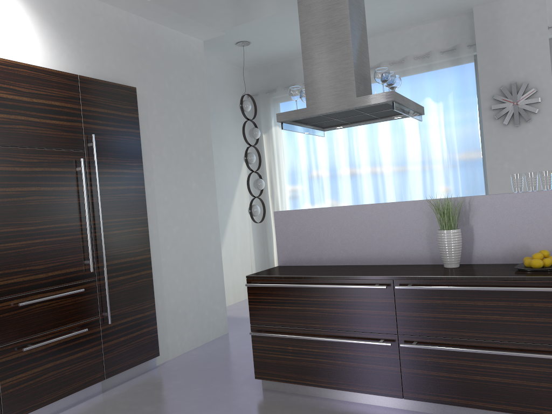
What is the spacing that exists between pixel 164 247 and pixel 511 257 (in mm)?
2930

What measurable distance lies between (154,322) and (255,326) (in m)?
1.20

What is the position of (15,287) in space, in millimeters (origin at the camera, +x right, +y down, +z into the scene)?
(-1738, 535, 3195)

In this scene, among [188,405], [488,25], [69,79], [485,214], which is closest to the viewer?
[485,214]

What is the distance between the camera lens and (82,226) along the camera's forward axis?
3.67 meters

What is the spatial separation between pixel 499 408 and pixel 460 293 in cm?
66

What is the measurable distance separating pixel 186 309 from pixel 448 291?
2724mm

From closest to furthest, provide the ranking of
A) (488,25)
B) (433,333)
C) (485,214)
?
(433,333) → (485,214) → (488,25)

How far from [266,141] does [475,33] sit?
3190mm

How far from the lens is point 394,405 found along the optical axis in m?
3.04

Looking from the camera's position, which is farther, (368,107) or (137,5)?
(137,5)

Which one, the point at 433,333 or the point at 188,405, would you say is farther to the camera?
the point at 188,405

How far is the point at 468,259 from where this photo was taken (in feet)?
10.4

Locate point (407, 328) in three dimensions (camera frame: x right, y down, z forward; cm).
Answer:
(80, 74, 292)

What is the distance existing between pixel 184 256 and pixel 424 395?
265 cm

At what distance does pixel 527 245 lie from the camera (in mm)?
2985

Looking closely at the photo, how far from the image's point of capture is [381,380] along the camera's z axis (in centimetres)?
302

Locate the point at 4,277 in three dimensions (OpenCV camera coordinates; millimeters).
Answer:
(-1781, 464, 3130)

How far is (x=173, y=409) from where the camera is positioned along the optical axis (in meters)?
3.31

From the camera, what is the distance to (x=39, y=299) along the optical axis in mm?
3276

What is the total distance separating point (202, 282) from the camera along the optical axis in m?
4.93

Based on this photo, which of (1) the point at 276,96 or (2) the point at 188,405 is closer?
(2) the point at 188,405

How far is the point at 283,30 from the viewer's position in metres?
5.95
